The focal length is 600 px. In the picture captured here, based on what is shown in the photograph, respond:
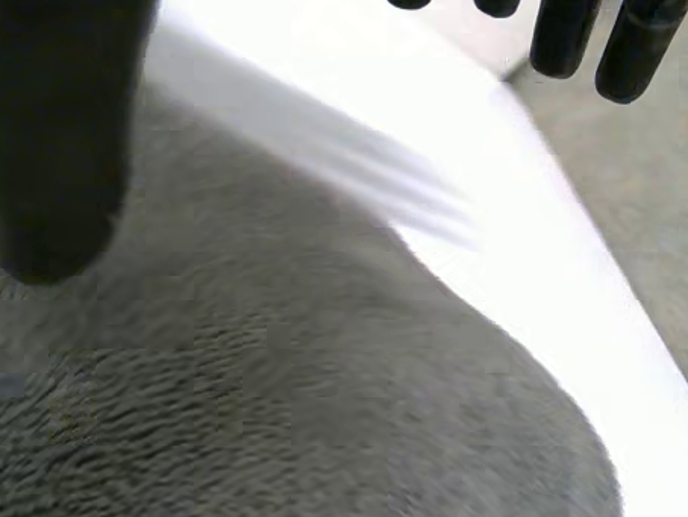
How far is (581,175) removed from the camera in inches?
29.91

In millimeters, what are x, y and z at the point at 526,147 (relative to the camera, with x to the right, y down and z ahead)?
(229, -139, 729)

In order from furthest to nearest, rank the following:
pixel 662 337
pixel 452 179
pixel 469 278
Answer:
pixel 662 337 → pixel 452 179 → pixel 469 278

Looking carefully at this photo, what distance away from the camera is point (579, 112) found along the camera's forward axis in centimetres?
78.4

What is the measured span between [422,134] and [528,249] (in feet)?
0.45

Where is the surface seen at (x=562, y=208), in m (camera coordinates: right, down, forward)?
(0.252, -0.057, 0.671)

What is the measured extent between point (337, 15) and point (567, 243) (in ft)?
1.08

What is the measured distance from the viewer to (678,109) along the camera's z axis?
67.6 centimetres

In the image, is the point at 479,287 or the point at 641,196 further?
the point at 641,196

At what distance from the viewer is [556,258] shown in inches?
21.67

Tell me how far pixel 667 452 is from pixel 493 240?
0.21 m

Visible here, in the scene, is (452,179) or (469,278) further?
(452,179)

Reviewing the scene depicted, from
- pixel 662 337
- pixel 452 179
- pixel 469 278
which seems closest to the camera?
pixel 469 278

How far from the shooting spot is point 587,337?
486 mm

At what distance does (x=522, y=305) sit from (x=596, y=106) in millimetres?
452

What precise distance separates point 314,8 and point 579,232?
375 millimetres

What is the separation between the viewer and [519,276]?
467 mm

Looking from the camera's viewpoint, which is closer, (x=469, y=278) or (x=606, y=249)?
(x=469, y=278)

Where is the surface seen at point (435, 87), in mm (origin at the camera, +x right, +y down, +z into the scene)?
(100, -187, 638)

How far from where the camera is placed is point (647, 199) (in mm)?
683

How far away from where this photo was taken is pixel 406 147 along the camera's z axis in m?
0.48

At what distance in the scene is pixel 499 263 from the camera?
456mm

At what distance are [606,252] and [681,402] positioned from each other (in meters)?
0.20
